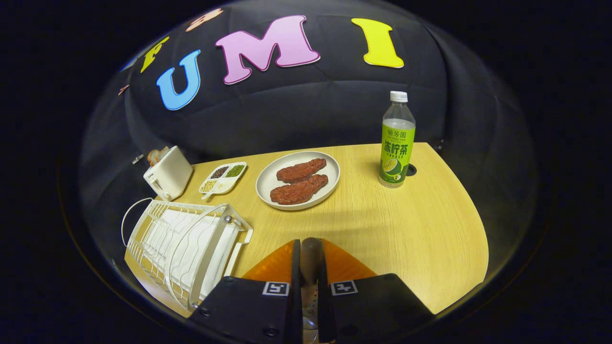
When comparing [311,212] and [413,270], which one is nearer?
[413,270]

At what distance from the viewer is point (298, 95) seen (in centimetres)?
45.3

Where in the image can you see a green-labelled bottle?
(397,143)

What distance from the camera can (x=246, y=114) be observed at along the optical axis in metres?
0.50

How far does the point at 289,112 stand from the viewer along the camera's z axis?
0.49m

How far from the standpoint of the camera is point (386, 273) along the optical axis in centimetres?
16.7

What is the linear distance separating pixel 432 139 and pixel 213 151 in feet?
3.28

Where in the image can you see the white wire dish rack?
(184, 246)

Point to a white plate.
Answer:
(330,165)

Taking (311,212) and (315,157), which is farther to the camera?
(315,157)

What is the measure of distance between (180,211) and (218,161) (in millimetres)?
301

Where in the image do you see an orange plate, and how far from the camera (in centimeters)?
(271, 267), 8.9 centimeters

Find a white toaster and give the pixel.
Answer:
(168, 173)

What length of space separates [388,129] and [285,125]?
0.39 metres

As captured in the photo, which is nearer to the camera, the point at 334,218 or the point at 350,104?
the point at 334,218

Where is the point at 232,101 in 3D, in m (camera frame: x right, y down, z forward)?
(-0.287, -0.329, 0.461)

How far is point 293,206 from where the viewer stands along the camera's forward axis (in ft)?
0.94

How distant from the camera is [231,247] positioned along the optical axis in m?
0.23

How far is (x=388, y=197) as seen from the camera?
279 millimetres

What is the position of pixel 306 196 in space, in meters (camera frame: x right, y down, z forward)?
(-0.007, 0.041, 0.309)

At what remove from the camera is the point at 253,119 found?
1.693ft

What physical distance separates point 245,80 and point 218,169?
0.38m
